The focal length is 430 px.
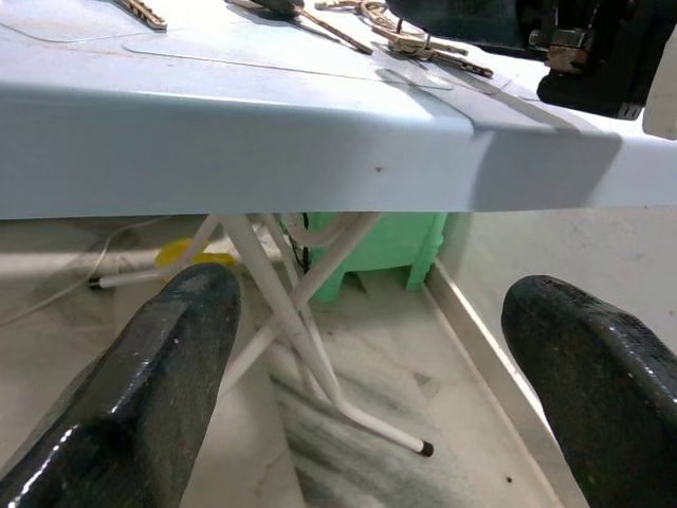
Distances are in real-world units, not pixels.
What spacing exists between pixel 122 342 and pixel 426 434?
912mm

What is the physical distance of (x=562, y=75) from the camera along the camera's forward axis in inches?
6.12

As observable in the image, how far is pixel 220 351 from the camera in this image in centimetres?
8.8

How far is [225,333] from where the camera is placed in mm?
91

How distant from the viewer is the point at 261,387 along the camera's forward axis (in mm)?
871

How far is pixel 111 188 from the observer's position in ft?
0.416

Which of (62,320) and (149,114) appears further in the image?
(62,320)

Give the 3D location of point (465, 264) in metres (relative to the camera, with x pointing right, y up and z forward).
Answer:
(0.301, -0.023, 1.058)

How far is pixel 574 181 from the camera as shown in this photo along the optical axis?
0.669 feet

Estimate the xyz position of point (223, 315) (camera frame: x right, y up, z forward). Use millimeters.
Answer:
(-25, -13, 89)

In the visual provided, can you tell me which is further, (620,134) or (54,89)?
(620,134)

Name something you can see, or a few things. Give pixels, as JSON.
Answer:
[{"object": "green stool", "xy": [376, 248]}]

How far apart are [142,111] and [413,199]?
0.102 meters

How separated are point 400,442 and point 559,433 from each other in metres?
0.819

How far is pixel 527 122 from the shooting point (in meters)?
0.175

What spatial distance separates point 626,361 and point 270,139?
11.2 centimetres

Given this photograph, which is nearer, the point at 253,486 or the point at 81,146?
the point at 81,146

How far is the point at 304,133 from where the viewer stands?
14.1 cm
